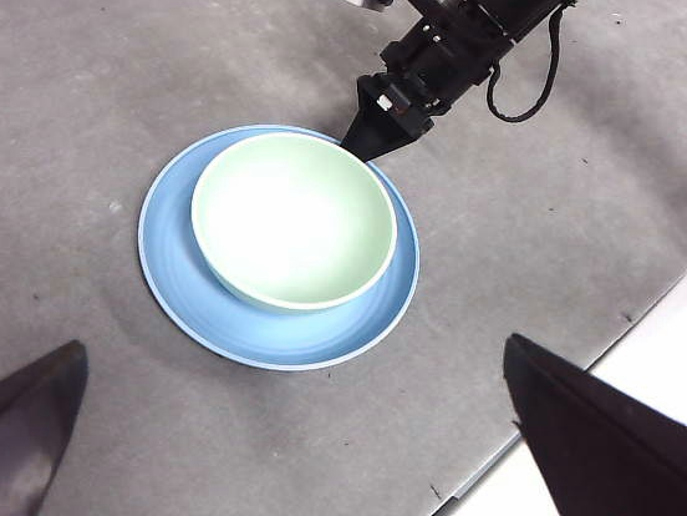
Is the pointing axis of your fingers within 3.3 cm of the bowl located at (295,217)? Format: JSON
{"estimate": false}
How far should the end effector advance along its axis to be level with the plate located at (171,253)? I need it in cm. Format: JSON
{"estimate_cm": 24.9}
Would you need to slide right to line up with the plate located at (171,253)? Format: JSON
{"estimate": false}
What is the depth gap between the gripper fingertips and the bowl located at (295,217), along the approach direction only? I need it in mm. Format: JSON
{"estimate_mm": 292}
